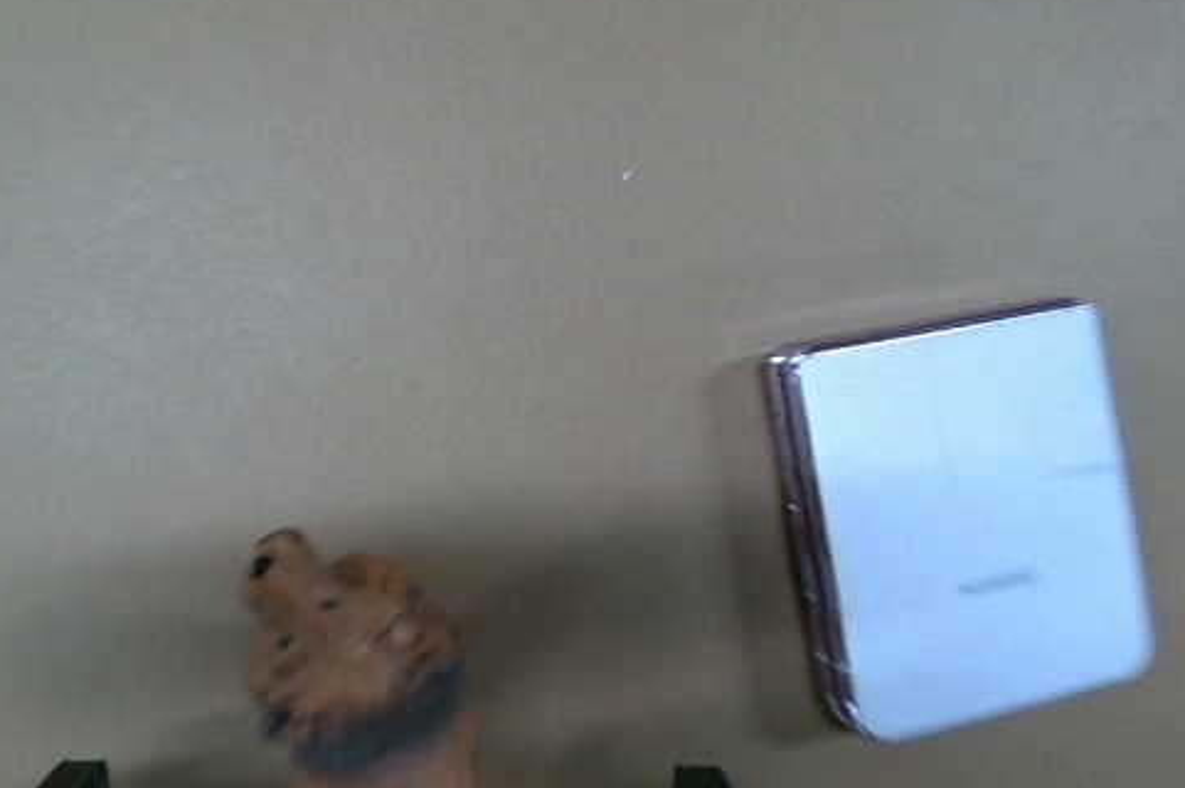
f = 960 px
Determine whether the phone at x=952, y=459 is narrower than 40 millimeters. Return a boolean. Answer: False
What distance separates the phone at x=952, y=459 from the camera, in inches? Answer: 8.2 inches.
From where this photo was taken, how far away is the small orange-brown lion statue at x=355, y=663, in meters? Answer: I'd estimate 0.151 meters.
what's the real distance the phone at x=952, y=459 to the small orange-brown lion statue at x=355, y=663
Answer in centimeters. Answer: It comes to 14.1 centimeters.
